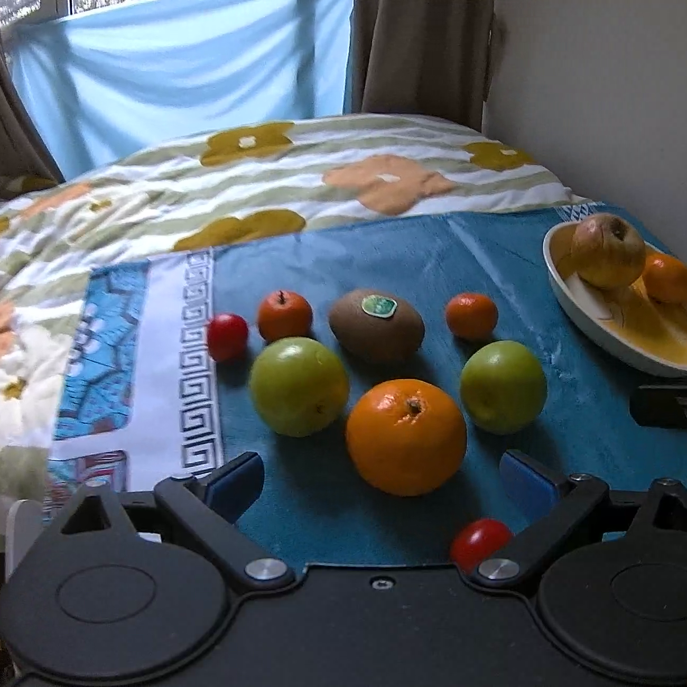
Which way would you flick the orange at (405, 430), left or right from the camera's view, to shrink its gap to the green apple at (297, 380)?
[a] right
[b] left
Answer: b
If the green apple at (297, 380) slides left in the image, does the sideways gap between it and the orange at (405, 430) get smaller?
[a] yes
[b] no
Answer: b
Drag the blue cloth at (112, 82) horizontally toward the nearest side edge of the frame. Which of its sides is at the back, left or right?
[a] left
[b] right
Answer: b
